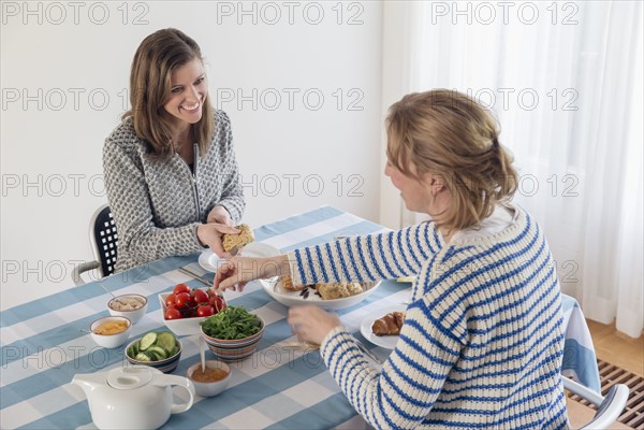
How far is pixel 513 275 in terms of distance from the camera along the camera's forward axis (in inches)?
53.1

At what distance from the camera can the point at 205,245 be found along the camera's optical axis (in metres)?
2.18

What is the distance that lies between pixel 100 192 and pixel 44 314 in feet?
3.93

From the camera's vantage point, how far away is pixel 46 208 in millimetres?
2941

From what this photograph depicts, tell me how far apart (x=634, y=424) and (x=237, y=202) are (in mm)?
1494

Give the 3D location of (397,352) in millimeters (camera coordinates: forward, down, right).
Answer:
(1352, 236, 130)

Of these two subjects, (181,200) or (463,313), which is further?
(181,200)

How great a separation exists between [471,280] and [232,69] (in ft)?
7.07

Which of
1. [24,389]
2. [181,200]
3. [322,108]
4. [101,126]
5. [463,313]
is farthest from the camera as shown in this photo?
[322,108]

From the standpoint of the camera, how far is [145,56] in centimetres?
217

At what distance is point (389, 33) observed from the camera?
3.71m

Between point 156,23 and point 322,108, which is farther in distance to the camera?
point 322,108

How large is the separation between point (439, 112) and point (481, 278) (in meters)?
0.29

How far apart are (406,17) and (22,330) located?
93.4 inches

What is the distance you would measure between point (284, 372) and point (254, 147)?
1911 mm

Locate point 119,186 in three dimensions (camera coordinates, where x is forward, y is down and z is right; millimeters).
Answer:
(2184, -79, -563)

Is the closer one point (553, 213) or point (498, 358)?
point (498, 358)

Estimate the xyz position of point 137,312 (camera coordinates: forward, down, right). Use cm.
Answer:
(181, 22, -43)

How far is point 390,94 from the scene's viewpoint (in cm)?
379

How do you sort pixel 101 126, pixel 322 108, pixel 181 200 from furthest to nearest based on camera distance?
pixel 322 108 > pixel 101 126 > pixel 181 200

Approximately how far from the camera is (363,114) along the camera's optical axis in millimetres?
3793

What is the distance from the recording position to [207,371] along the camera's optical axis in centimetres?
159

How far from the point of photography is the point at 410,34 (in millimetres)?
3588
